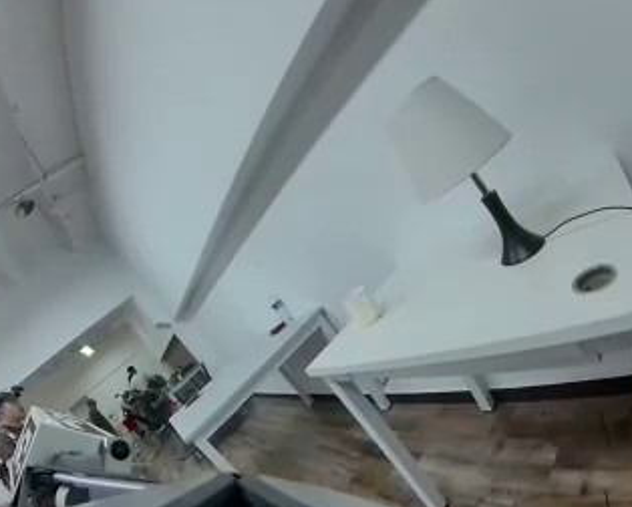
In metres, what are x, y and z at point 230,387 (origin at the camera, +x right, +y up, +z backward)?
(-0.414, -0.665, -1.369)

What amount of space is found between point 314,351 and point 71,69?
8.282 feet

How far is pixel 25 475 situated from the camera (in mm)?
102

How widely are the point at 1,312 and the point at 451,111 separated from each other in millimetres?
4194

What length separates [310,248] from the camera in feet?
4.859

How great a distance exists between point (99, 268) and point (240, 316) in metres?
2.204

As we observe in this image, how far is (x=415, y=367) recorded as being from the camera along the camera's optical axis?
22.12 inches

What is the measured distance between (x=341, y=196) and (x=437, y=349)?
81.3 centimetres

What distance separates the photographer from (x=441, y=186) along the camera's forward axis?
1.814 feet

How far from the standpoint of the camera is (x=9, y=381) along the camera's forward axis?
6.702ft

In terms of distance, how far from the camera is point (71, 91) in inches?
66.81

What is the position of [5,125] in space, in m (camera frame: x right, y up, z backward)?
(-2.019, 1.052, -1.414)

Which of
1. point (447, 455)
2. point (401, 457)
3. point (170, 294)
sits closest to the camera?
point (401, 457)

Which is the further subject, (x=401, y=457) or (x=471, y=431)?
(x=471, y=431)

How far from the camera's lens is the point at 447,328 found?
1.791ft

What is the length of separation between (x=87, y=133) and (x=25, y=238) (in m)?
1.451

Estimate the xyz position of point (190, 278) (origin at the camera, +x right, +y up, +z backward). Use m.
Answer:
(-0.976, -0.173, -2.238)

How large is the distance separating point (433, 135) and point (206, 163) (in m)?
1.098

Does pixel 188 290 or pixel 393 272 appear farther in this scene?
pixel 188 290

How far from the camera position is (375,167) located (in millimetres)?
1072

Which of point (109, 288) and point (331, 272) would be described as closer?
point (331, 272)

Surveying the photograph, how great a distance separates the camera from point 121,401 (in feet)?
11.066

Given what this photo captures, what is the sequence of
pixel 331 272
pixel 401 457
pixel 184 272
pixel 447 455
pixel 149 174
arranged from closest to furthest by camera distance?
pixel 401 457 < pixel 447 455 < pixel 331 272 < pixel 149 174 < pixel 184 272
